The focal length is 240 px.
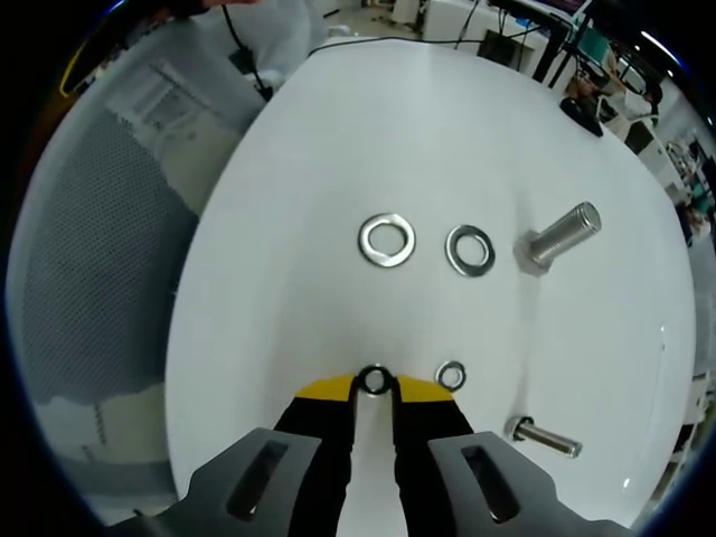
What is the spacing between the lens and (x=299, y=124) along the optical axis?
0.576 feet

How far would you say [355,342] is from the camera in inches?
4.99

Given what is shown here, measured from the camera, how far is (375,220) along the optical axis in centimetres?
14.7

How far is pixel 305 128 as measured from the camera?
0.174m

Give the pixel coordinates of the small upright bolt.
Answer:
[543, 437]

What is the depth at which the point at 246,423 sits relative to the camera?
11.1 centimetres

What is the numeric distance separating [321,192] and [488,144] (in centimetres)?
15.5

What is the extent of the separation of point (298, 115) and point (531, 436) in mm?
305

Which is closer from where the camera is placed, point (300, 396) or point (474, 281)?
point (300, 396)

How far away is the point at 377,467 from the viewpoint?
4.14 inches

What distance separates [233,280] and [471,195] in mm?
175

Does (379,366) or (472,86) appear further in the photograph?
(472,86)

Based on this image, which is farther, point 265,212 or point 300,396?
point 265,212

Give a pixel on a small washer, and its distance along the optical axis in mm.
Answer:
[375,382], 121 mm

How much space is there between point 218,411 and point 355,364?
0.098 m

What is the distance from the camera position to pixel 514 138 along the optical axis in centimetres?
17.8

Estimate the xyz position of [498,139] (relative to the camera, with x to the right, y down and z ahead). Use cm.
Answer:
(12.7, -12.9, 17.5)

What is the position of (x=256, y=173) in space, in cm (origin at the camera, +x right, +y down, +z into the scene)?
(-8.5, -7.8, 16.0)

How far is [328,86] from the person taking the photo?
19.6cm
